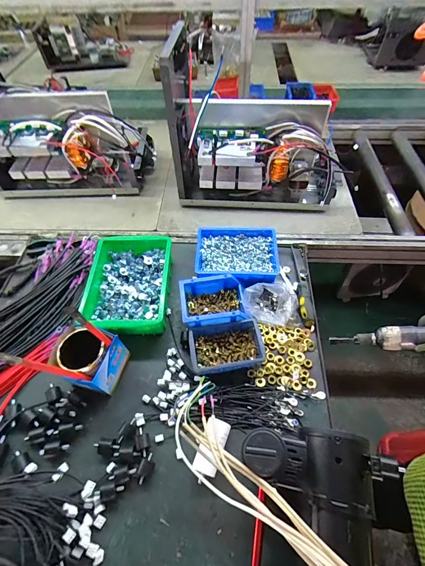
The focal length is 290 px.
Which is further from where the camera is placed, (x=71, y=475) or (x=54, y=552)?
(x=71, y=475)

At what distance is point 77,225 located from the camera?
34.13 inches

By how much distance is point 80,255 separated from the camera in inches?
29.95

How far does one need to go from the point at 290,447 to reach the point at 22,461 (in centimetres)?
45.7

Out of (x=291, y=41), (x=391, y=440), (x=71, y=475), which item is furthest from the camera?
(x=291, y=41)

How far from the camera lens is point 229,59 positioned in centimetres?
123.3

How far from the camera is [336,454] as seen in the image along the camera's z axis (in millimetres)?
416

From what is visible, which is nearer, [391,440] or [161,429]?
[161,429]

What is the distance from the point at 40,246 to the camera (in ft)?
2.62

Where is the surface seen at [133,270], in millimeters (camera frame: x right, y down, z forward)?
(-195, -31, 716)

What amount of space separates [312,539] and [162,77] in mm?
817

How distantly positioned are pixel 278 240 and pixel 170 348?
1.396 ft

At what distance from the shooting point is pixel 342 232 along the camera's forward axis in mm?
822

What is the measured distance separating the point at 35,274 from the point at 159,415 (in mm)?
488

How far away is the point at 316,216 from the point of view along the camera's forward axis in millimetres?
867

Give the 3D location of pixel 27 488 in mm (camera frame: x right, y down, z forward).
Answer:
(-285, 316, 444)

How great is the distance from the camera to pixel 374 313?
57.99 inches

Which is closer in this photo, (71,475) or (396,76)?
(71,475)

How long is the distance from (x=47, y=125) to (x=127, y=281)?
527 millimetres

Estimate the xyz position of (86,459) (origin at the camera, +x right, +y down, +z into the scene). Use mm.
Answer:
(-223, 313, 511)

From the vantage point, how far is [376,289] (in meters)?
1.44

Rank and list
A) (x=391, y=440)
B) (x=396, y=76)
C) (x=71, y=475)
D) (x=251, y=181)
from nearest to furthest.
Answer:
(x=71, y=475), (x=251, y=181), (x=391, y=440), (x=396, y=76)

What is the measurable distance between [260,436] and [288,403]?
0.550ft
